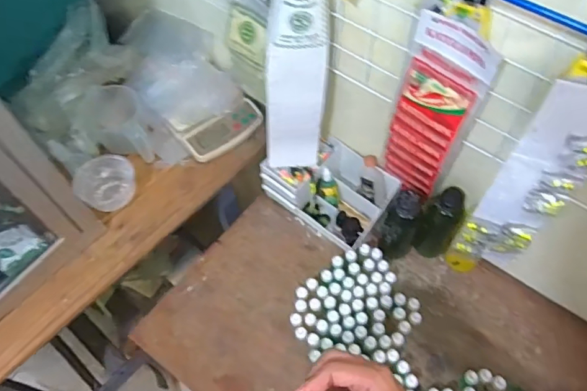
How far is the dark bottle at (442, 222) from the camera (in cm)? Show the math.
Edge pixels: (459, 187), (422, 255)
Real span ≈ 14.1 cm
Span in the image = √((459 − 422)² + (255 − 187)²) = 77 px
Focal length ≈ 480 px
Depth = focal length × real span ÷ span in the image = 480 × 14.1 ÷ 77 = 87.9 cm
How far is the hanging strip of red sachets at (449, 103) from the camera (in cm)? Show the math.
Edge pixels: (467, 25), (404, 187)
Real span ≈ 26.2 cm
Span in the image = √((467 − 404)² + (187 − 25)²) = 174 px
Depth = focal length × real span ÷ span in the image = 480 × 26.2 ÷ 174 = 72.3 cm
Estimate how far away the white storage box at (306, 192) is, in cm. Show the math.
Edge pixels: (265, 159), (371, 230)
Real span ≈ 25.2 cm
Span in the image = √((371 − 265)² + (230 − 159)²) = 128 px
Depth = focal length × real span ÷ span in the image = 480 × 25.2 ÷ 128 = 94.5 cm
